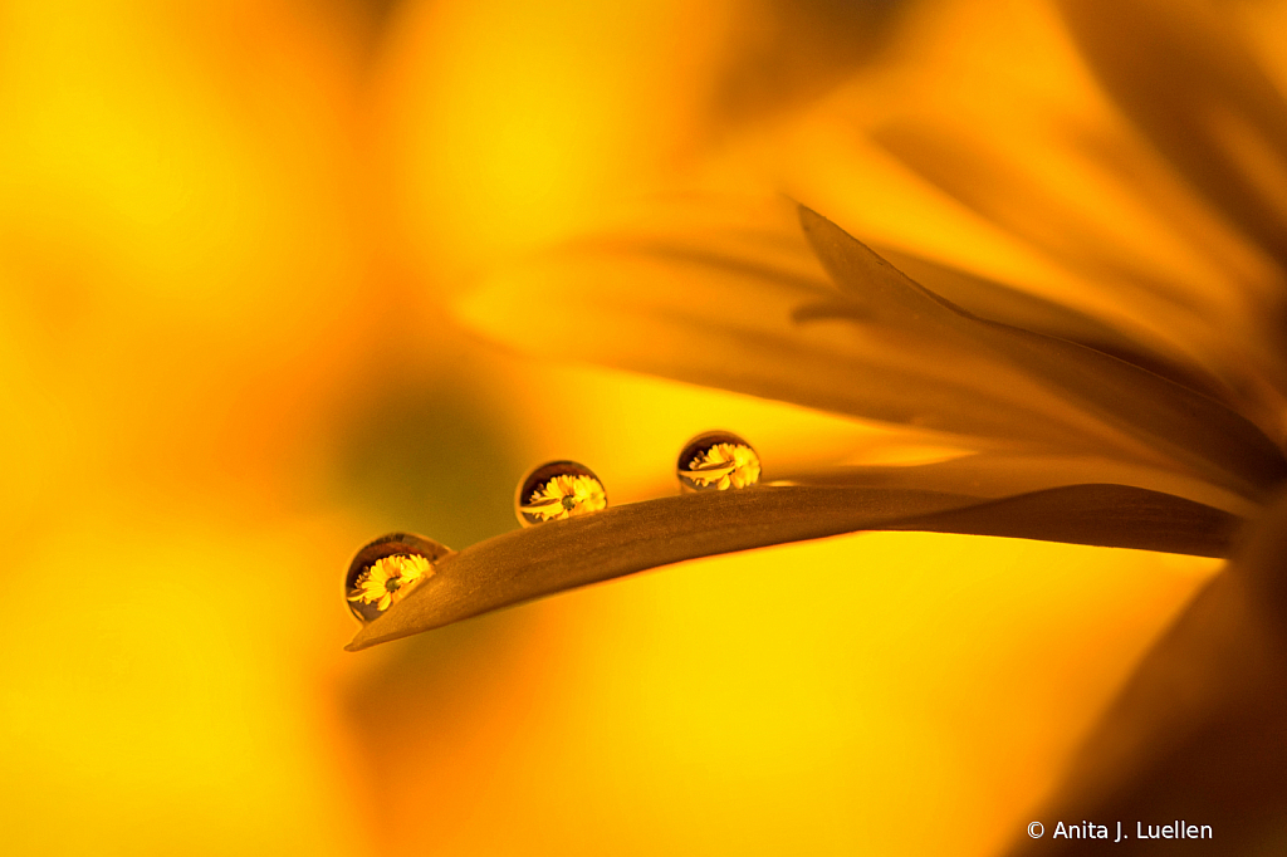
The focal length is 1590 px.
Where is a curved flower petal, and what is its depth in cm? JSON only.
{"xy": [781, 524], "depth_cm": 4.3}
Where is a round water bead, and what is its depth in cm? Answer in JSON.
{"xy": [388, 572], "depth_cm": 4.5}
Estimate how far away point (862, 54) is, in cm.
5.7
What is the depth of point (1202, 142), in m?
0.056
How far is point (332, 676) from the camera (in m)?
0.051
